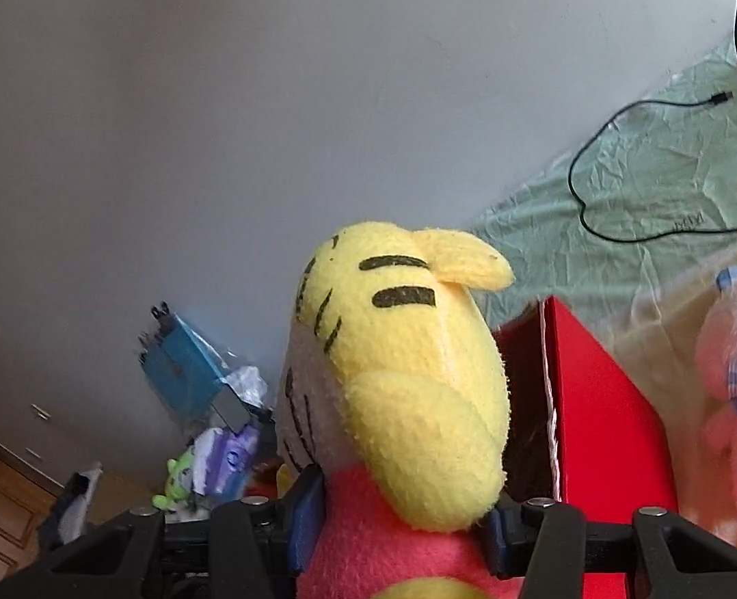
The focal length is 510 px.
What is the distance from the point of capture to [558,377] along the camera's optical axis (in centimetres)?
19.1

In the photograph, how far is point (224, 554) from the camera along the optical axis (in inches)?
2.83

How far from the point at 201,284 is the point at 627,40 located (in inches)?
31.20

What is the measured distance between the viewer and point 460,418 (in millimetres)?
113

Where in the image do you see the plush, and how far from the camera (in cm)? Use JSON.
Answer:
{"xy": [397, 390], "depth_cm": 11.5}

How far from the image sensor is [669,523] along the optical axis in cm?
7.3

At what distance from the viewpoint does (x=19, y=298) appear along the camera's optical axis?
1100mm

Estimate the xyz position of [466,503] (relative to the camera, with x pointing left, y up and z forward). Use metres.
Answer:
(-0.021, -0.044, 0.104)

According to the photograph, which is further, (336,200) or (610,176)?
(336,200)

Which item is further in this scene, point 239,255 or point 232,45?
point 239,255

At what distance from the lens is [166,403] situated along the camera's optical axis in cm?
109.0

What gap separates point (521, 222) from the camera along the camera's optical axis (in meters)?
0.585

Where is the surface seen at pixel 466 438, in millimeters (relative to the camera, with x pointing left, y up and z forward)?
(-22, -31, 110)

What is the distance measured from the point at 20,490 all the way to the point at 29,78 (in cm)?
228.5

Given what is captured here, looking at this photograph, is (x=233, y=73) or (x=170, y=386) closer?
(x=233, y=73)

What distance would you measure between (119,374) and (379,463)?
128.2cm

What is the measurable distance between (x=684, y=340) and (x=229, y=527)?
1.030 feet

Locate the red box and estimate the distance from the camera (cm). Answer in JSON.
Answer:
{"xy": [602, 418], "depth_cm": 20.1}

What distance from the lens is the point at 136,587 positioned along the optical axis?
0.191 feet
